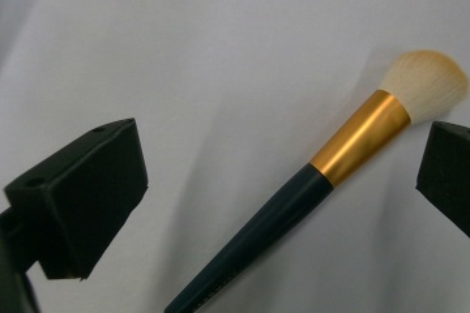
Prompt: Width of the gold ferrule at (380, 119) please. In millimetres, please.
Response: I'd put it at 18 millimetres.

